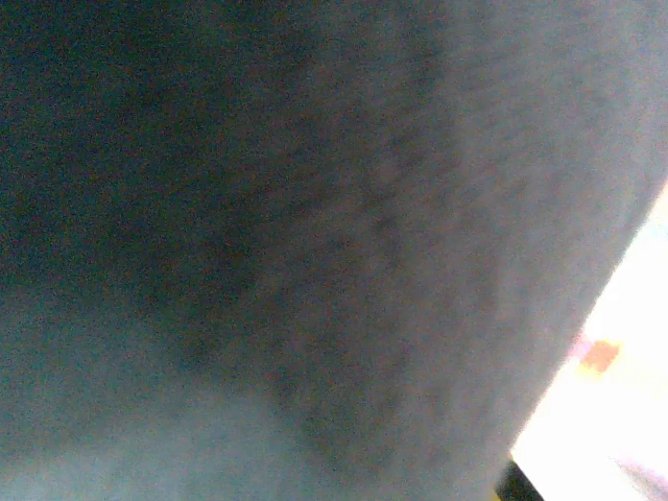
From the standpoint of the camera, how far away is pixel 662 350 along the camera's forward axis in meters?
0.448

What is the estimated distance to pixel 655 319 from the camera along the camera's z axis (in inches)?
16.96

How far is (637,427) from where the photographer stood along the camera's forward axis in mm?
556

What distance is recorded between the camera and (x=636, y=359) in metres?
0.480

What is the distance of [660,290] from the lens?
408mm

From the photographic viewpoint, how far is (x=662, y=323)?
1.403ft

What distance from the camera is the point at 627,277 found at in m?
0.425

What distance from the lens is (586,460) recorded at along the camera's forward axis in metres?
0.634
